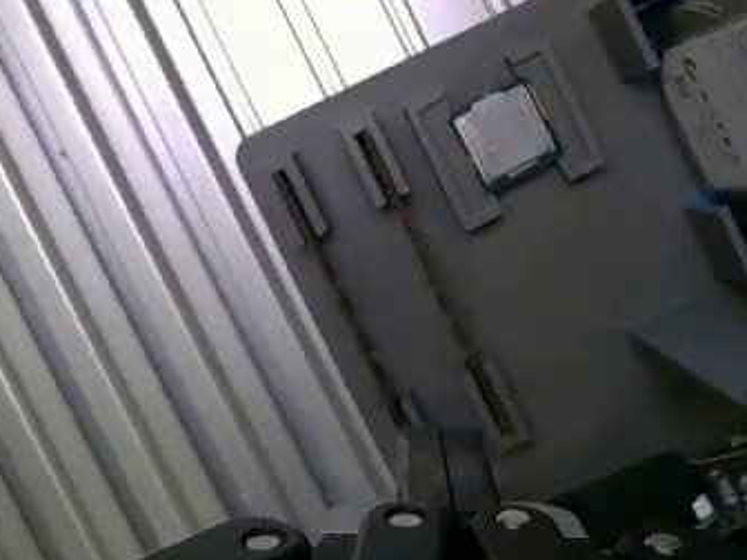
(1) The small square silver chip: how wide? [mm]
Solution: Best guess: 33 millimetres.
